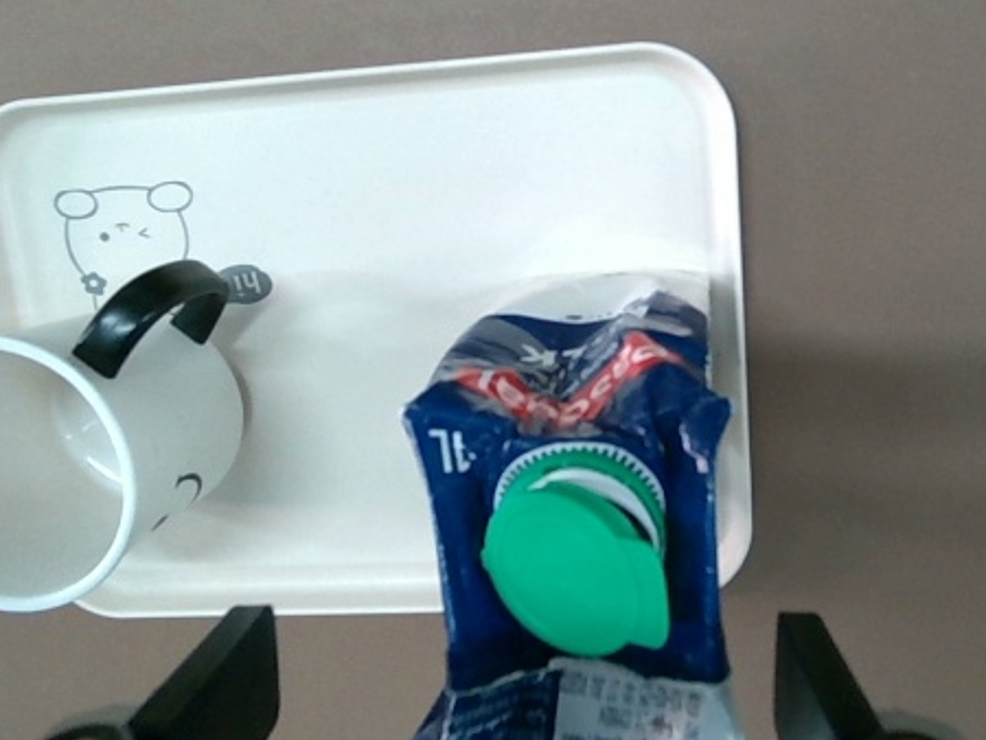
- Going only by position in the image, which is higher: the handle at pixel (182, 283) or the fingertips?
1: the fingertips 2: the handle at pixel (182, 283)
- 2: the handle at pixel (182, 283)
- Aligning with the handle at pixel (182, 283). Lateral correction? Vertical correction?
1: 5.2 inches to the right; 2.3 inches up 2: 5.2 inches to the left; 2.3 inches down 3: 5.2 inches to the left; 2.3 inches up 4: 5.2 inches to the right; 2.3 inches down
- 3: 5.2 inches to the left; 2.3 inches up
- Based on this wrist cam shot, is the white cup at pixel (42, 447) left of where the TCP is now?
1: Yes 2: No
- 1: Yes
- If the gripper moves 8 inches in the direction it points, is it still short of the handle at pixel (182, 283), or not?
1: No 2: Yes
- 1: No
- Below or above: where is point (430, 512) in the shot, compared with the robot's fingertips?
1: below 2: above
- 2: above
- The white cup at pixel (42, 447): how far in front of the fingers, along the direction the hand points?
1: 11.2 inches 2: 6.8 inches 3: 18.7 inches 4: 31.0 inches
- 2: 6.8 inches
